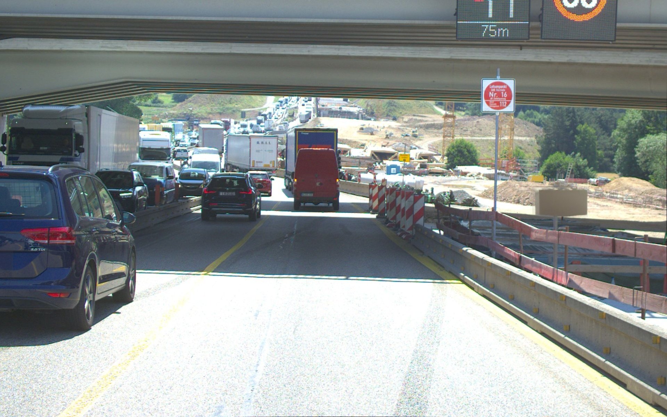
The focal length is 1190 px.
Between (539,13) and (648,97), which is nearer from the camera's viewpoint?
(539,13)

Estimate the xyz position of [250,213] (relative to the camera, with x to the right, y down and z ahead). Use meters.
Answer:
(-2.66, 0.30, 39.20)

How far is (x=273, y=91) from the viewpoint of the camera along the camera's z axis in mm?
63121

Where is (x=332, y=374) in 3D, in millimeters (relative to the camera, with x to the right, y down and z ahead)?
(8, 1361, 9582)

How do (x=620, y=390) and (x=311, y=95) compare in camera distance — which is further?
(x=311, y=95)

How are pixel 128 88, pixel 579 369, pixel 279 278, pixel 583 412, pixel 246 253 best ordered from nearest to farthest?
pixel 583 412, pixel 579 369, pixel 279 278, pixel 246 253, pixel 128 88

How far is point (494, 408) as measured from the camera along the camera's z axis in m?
8.30

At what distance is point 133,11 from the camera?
25.0 metres

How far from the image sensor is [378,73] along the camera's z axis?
54.1 meters

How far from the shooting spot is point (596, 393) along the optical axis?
9012mm

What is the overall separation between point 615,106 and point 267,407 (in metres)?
55.3

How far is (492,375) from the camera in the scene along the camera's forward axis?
976 centimetres

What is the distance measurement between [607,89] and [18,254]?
4434 cm

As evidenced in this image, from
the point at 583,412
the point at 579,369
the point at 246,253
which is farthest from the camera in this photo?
the point at 246,253

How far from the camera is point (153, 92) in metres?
66.6

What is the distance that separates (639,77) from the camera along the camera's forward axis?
169ft

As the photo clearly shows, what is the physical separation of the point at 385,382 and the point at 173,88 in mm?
56125

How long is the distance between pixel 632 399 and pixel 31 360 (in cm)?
498

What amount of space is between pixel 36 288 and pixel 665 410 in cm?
539

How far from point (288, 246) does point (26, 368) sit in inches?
681

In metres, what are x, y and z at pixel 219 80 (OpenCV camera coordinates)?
(-5.27, -5.77, 55.80)

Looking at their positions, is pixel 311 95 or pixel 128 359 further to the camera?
pixel 311 95

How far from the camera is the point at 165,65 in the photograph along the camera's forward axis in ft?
185
